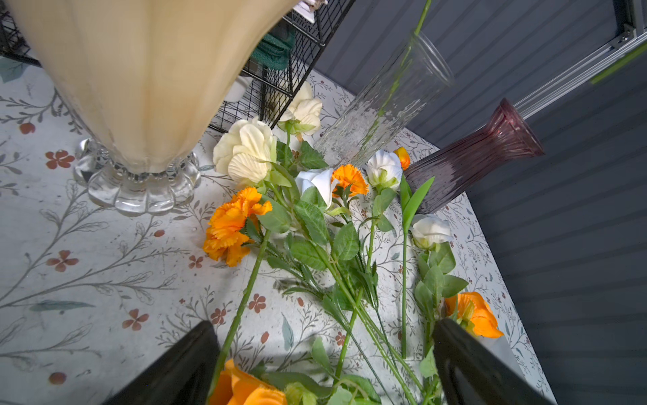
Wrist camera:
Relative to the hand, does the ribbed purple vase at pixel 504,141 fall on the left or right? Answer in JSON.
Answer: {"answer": "right"}
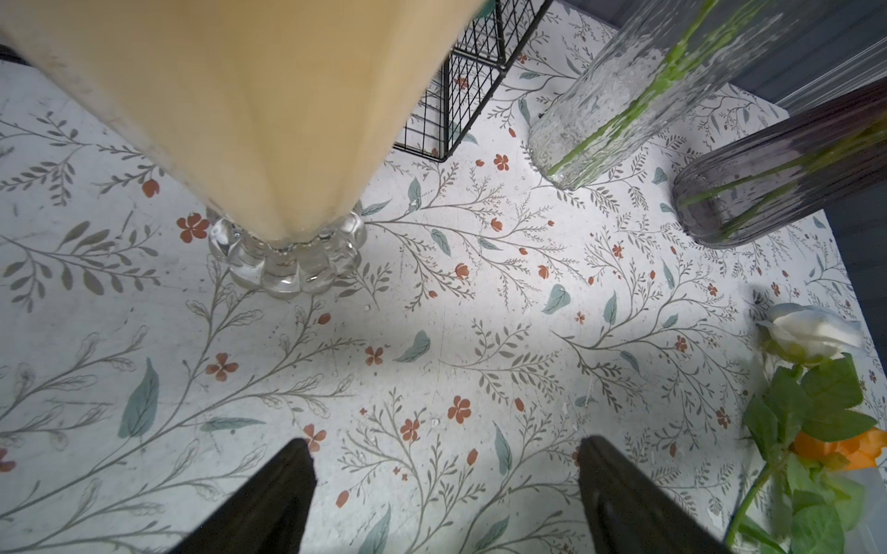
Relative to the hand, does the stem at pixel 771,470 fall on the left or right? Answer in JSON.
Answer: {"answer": "right"}
